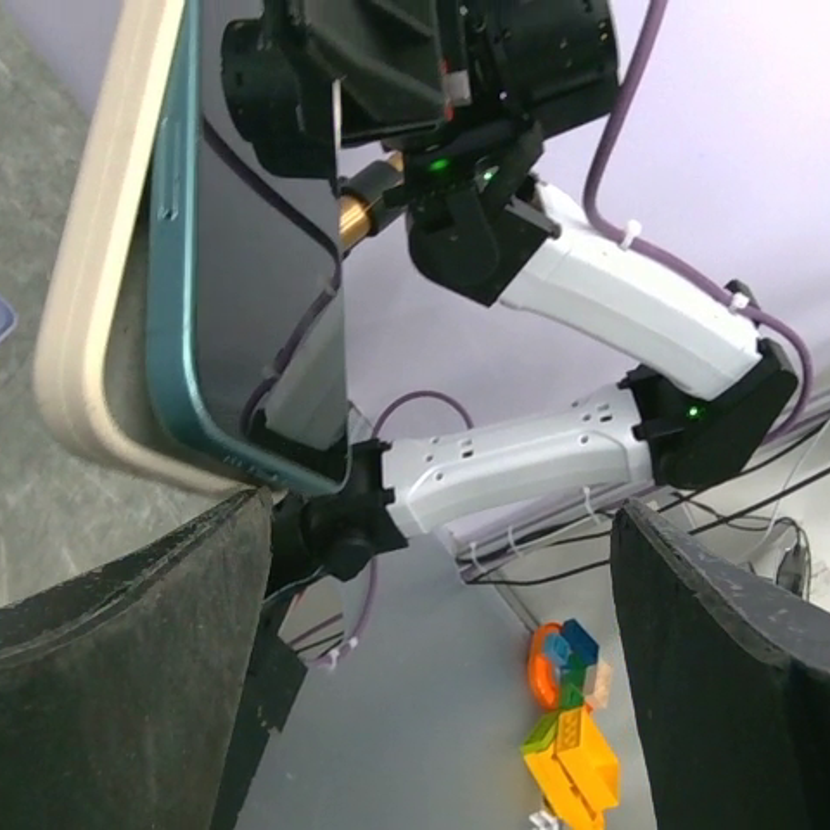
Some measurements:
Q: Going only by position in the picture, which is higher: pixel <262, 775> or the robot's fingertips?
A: the robot's fingertips
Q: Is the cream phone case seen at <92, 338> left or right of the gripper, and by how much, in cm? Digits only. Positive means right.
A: -4.8
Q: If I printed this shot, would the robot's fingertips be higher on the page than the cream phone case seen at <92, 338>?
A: no
